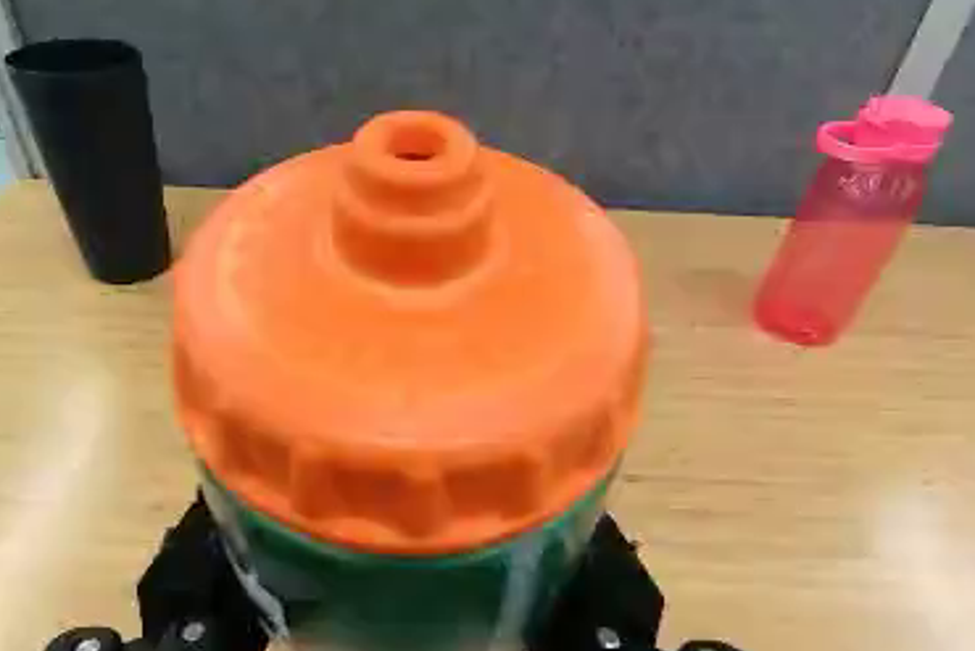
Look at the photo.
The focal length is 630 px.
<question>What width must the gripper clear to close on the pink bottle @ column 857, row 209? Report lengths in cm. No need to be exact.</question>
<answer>around 6 centimetres</answer>
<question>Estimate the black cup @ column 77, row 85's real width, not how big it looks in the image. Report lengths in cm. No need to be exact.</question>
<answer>around 7 centimetres</answer>
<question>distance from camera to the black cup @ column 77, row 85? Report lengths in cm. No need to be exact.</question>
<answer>around 40 centimetres</answer>
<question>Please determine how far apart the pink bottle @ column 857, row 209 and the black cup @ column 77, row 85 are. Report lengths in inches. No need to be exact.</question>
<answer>around 20 inches</answer>
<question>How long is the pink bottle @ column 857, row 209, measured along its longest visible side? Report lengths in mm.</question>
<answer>around 169 millimetres</answer>
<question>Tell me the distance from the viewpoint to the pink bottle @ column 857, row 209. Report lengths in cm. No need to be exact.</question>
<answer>around 40 centimetres</answer>
